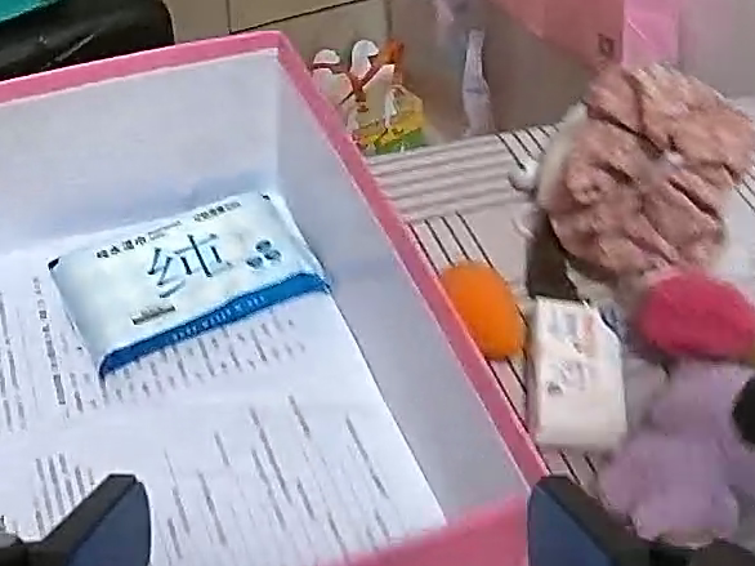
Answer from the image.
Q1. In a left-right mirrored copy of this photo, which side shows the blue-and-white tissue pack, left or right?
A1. Right

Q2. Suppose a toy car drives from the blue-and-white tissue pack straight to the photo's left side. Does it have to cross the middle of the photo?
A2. No

